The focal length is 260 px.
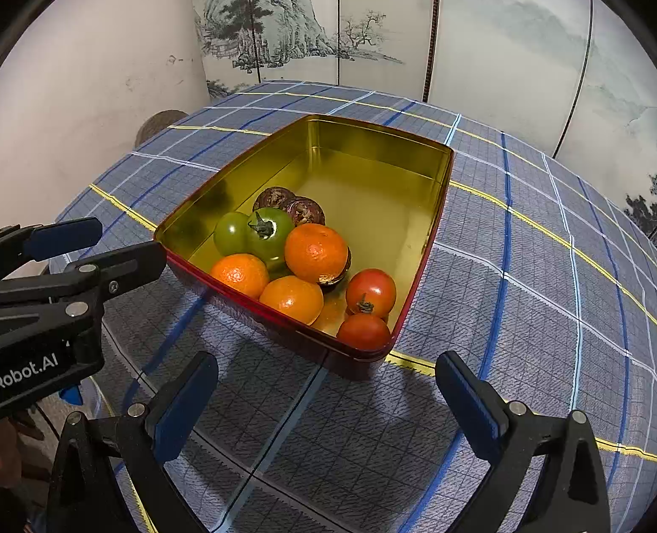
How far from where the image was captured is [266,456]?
0.116 metres

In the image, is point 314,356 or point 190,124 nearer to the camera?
point 314,356

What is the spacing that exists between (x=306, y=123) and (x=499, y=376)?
12.41 inches

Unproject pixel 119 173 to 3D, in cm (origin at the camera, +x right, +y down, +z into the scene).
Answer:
(-37.2, -17.2, 33.2)

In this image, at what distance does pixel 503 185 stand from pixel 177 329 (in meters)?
0.397

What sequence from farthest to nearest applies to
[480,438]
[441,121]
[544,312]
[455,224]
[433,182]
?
[441,121], [433,182], [455,224], [544,312], [480,438]

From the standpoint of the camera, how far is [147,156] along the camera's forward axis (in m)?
0.357

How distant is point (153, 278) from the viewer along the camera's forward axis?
10.0 cm

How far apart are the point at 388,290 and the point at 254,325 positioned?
0.087 meters

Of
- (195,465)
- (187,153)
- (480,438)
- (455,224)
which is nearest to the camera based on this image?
(480,438)

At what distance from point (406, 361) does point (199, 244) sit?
19.1 centimetres

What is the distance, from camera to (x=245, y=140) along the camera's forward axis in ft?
1.136

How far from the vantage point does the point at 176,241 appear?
18.0cm

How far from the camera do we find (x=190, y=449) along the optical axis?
113mm

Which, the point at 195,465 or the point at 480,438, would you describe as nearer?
the point at 480,438

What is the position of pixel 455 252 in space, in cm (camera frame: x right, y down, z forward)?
(11.0, -1.3, 20.6)

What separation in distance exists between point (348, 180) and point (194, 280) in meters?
0.187

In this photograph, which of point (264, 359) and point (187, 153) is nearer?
point (264, 359)

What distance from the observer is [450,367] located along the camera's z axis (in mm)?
91

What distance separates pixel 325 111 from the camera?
41.3 centimetres

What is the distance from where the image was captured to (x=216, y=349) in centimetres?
15.7

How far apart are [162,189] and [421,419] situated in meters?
0.365

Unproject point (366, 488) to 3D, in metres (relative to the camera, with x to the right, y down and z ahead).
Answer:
(0.022, 0.122, 0.103)
